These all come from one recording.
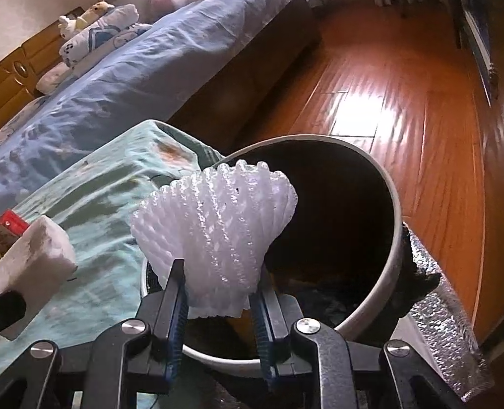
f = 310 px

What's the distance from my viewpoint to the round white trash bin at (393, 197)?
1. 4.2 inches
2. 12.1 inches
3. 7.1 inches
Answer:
3
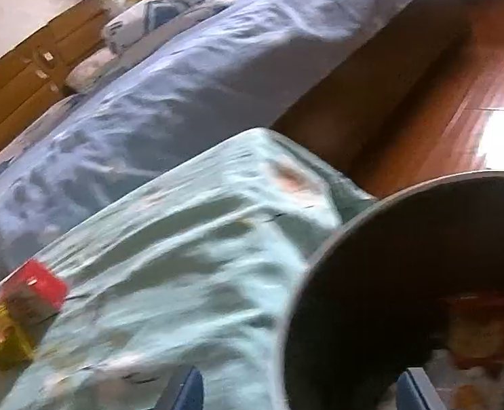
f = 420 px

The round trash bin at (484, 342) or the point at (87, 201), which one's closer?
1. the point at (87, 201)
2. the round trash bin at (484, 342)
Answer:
2
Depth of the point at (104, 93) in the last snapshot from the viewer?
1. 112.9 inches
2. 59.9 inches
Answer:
2
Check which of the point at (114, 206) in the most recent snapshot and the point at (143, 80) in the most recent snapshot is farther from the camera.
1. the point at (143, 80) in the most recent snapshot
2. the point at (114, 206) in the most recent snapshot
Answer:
1
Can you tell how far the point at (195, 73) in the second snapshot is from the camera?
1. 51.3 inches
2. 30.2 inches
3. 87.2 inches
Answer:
2
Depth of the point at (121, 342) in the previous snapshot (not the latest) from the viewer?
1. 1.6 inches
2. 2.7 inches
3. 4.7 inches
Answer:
2
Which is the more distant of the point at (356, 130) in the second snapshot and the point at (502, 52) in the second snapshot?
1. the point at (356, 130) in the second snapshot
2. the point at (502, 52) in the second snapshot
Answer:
2
